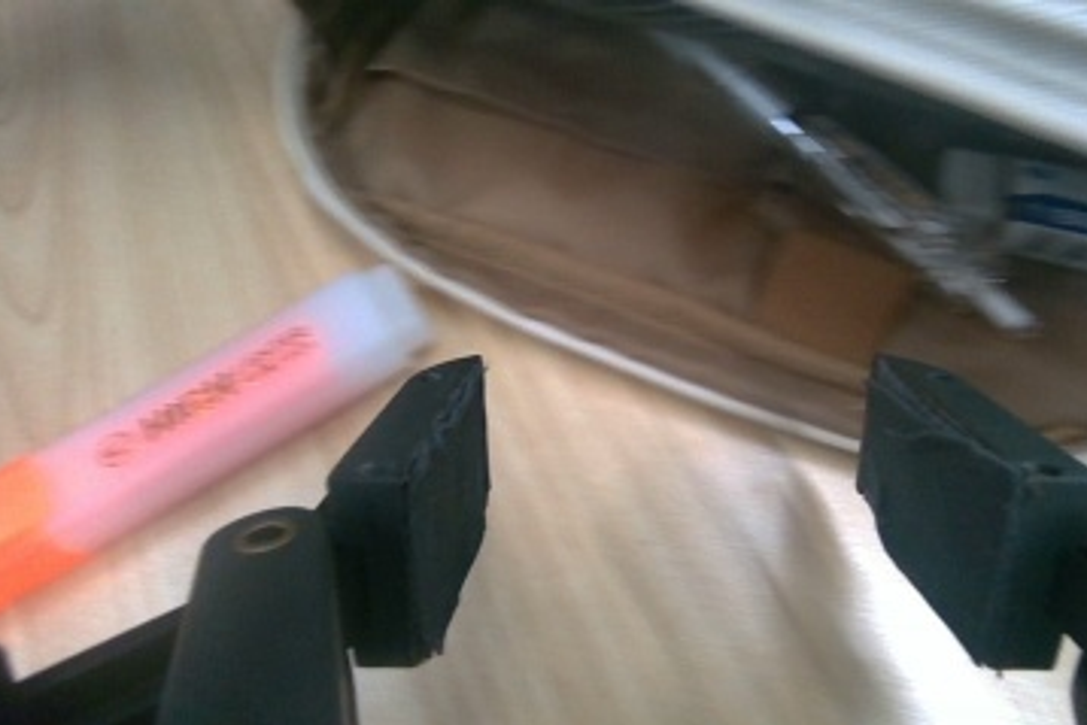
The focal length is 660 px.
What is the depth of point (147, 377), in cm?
15.3
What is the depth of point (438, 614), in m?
0.07
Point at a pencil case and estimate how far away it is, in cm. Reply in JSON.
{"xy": [545, 144], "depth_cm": 15.9}
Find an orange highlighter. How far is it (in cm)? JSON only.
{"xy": [80, 492], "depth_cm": 12.9}
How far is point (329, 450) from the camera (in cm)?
14.1
